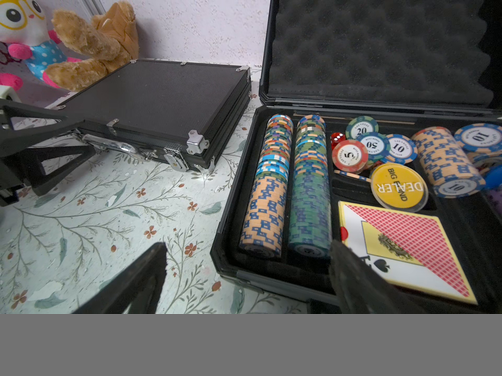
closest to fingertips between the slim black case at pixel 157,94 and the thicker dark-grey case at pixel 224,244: the thicker dark-grey case
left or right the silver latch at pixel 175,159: left
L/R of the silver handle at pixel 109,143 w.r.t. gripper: left
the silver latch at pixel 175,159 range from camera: 245 mm
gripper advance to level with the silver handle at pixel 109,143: 189 mm
